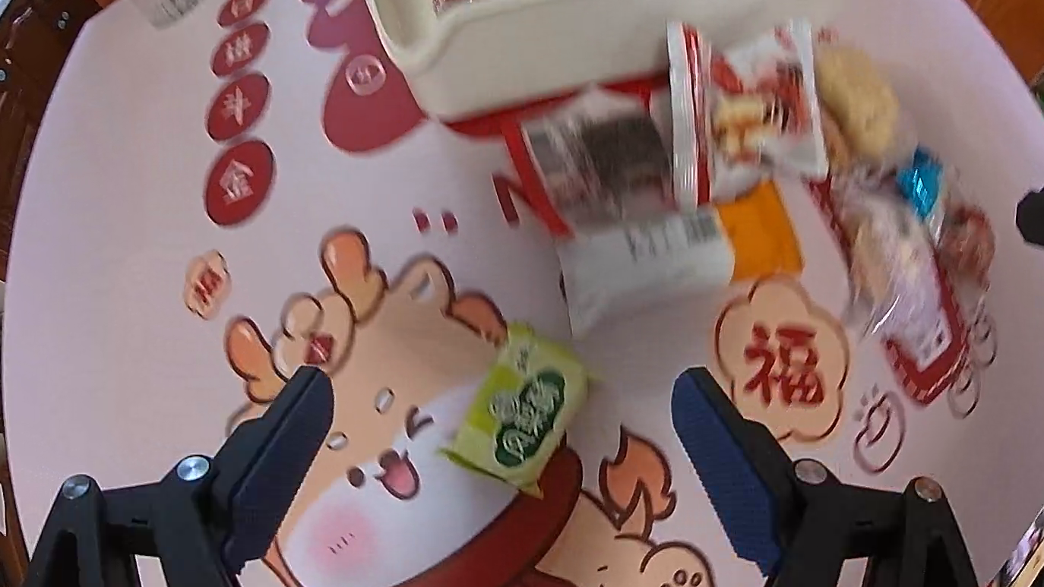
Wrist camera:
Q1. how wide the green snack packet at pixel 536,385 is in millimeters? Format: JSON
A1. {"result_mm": 41}

